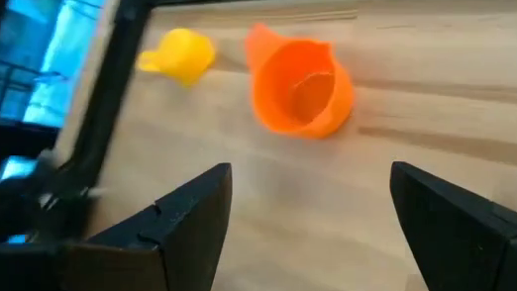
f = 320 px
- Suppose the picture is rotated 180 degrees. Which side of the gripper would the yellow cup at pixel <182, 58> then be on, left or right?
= right
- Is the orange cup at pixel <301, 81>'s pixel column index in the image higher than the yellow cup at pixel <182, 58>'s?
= yes
